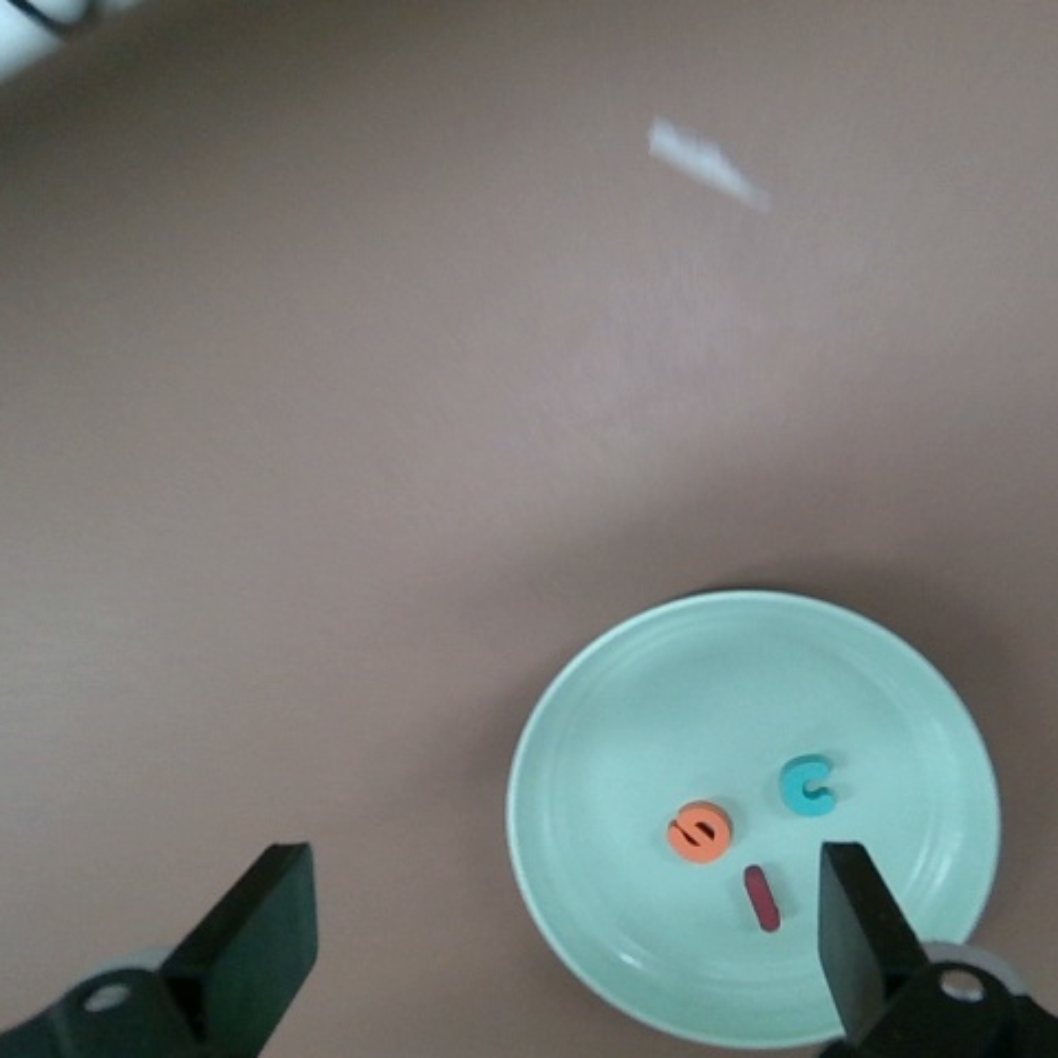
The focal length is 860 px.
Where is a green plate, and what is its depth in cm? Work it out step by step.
Position in the image: (618, 730)
Edges: (559, 958), (938, 670)
Apparent size = √((938 - 559)² + (958 - 670)²) = 476 px
Physical size ≈ 19.7 cm
Depth = focal length × physical size / apparent size = 860 × 19.7 / 476 = 35.6 cm
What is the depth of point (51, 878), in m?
0.41
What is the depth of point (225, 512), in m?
0.38
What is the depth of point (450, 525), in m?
0.37
